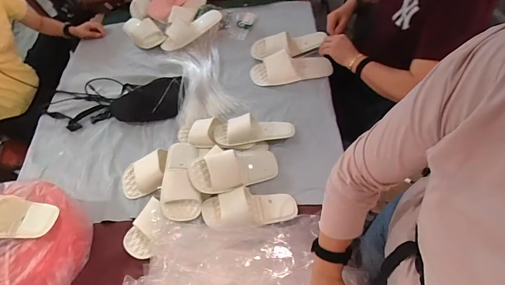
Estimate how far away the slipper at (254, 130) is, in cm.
83.5
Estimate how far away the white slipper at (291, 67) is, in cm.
100.6
